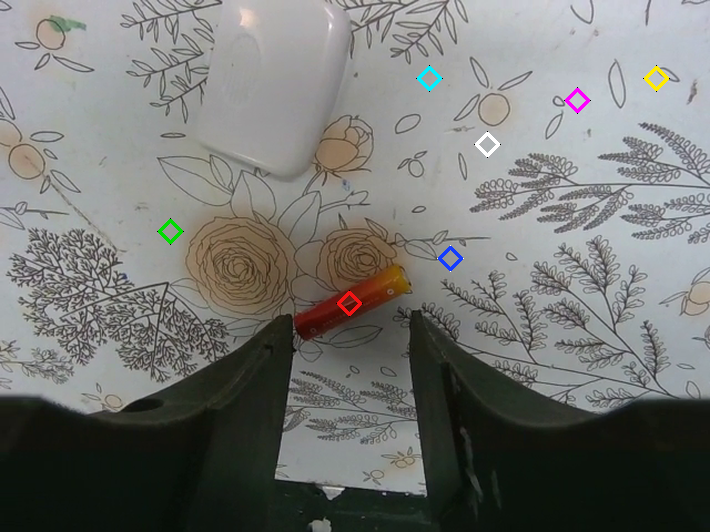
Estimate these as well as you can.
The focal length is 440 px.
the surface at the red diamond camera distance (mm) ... 149
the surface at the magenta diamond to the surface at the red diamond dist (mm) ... 93
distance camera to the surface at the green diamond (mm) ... 151
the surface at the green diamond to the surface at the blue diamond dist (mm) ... 97
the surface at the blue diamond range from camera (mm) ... 149
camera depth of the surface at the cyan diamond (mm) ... 126
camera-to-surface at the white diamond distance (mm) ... 133
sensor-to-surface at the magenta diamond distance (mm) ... 126
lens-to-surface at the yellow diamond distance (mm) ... 122
